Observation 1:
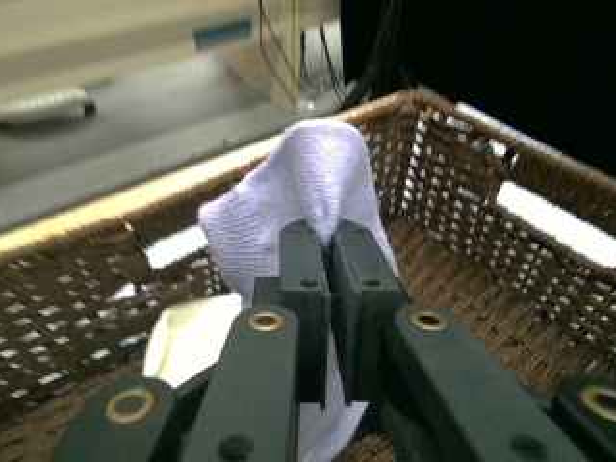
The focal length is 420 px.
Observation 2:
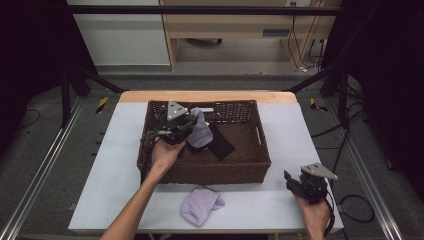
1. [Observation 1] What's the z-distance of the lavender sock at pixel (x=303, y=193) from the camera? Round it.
11 cm.
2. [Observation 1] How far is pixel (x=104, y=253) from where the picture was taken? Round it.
23 cm.
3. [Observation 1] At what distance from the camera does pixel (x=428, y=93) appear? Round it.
32 cm.
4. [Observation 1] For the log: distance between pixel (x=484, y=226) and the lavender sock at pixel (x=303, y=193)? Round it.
25 cm.
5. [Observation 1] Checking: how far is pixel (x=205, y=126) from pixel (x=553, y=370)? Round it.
157 cm.
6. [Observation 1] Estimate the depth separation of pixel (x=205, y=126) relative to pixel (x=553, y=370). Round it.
137 cm.
